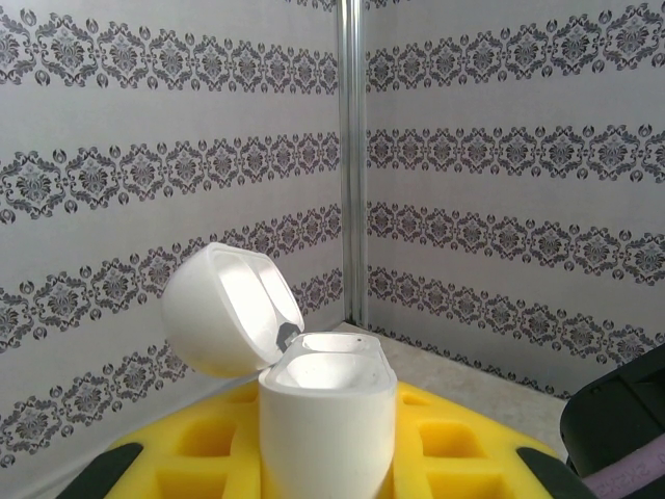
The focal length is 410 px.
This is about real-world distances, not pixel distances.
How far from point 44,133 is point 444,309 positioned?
651mm

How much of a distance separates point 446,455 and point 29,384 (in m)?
0.534

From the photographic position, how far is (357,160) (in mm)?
779

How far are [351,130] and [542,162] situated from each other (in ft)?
1.097

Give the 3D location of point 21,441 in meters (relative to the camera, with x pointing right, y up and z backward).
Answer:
(-0.345, -0.213, -0.458)

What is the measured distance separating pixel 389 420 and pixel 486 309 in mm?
689

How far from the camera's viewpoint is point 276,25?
623 millimetres

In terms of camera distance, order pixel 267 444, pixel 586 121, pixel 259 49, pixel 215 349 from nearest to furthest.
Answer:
pixel 267 444
pixel 215 349
pixel 586 121
pixel 259 49

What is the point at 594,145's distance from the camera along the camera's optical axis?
0.533 metres

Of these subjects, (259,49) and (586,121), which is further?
(259,49)

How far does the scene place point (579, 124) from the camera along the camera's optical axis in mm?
539

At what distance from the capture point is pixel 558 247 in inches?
23.43

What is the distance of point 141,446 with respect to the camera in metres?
0.065

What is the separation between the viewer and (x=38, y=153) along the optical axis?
428 mm

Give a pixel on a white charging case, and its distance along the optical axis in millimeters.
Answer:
[327, 416], 58 millimeters

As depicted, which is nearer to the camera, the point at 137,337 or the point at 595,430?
the point at 595,430

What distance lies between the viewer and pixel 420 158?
0.707 meters

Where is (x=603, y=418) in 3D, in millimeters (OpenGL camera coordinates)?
(113, -67, -165)
